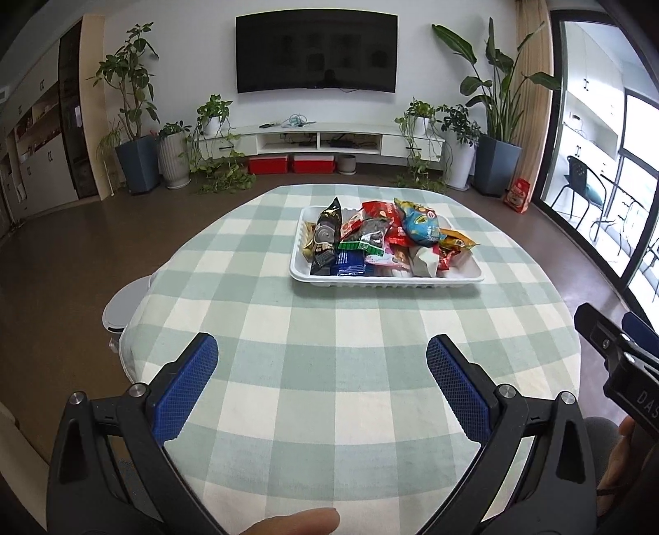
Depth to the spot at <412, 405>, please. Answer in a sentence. Seen from the camera, the spot at <412, 405> lies at a depth of 0.211 m.
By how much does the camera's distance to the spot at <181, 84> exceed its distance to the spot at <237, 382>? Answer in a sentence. Measured from the camera, the spot at <181, 84> sits behind the spot at <237, 382> by 1.344 m.
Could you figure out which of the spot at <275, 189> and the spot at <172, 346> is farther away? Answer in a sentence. Of the spot at <275, 189> and the spot at <172, 346>, the one sitting further away is the spot at <275, 189>.
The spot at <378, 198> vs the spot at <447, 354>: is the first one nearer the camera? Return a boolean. False
